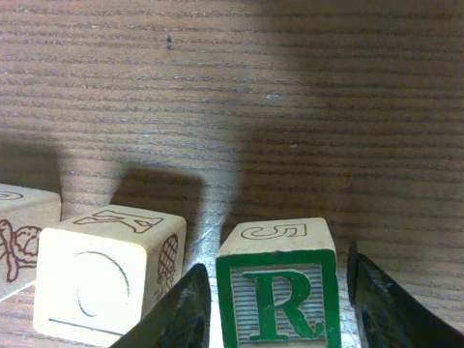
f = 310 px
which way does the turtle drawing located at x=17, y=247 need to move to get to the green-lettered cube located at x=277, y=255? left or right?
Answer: Right.
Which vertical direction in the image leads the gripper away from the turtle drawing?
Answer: Down.
